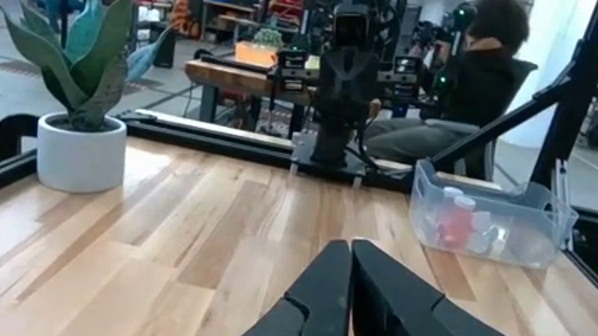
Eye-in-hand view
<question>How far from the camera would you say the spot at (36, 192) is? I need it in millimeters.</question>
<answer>Roughly 536 mm.</answer>
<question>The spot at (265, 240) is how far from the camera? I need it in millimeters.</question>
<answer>Roughly 525 mm from the viewpoint.</answer>
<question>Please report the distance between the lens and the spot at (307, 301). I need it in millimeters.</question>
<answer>72 mm, roughly.</answer>
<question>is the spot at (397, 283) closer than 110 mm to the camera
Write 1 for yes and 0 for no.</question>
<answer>1</answer>
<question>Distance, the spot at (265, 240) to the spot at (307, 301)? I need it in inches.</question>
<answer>I get 18.1 in.</answer>
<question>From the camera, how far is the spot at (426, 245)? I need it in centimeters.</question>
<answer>Depth: 59.4 cm.</answer>
